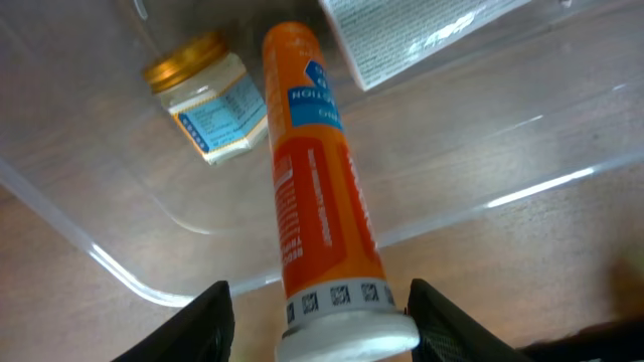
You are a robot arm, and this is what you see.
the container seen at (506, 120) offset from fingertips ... Right 112 millimeters, up 19 millimeters and forward 122 millimeters.
